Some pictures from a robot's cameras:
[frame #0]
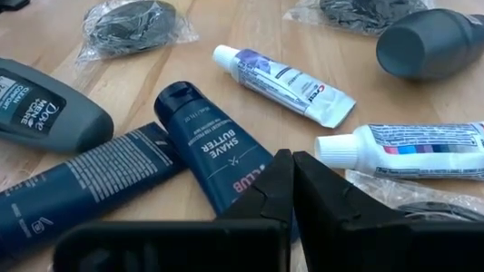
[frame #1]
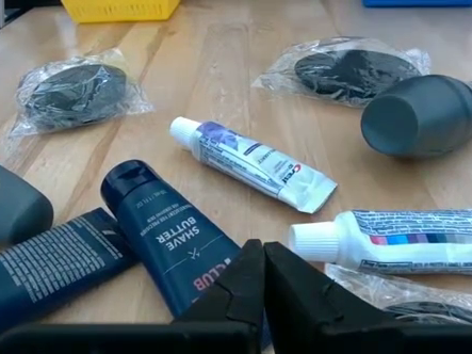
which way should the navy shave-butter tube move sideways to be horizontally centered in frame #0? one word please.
Right.
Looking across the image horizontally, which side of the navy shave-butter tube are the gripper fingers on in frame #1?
Right.
